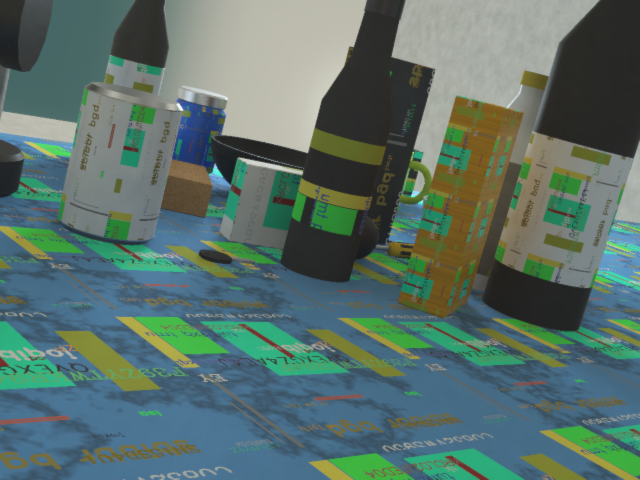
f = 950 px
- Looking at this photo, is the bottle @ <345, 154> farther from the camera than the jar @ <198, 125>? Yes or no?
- no
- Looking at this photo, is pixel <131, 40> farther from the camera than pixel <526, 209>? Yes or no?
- yes
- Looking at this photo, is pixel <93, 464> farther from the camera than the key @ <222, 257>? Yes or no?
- no
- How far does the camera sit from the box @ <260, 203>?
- 822mm
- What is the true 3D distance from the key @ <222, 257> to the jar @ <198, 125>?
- 389mm
